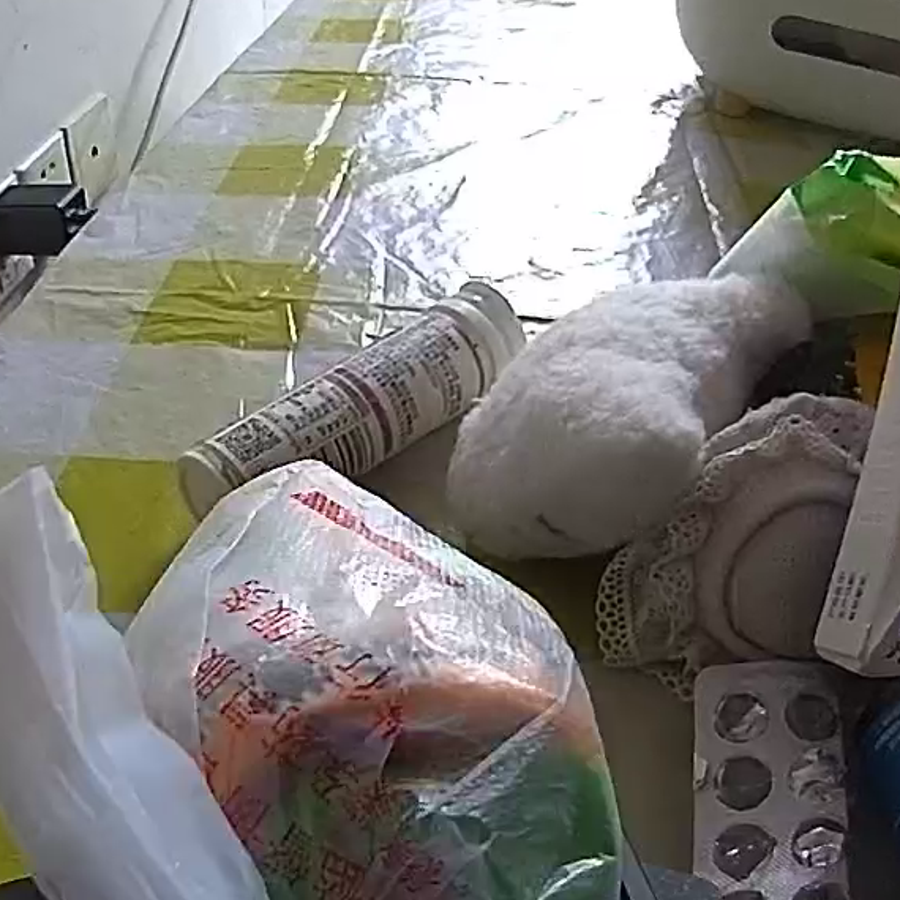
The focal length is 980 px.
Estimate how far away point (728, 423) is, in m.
0.203
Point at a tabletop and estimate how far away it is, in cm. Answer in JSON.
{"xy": [466, 158], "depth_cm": 40.8}
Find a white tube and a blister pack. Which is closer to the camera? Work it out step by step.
White tube: at (356, 403), depth ~ 24.2 cm
Blister pack: at (774, 806), depth ~ 17.2 cm
Comparison: 17.2 < 24.2
Answer: blister pack
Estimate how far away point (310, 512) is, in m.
0.116
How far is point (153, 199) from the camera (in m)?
0.388
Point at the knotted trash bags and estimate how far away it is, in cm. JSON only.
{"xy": [340, 885], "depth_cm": 9.3}
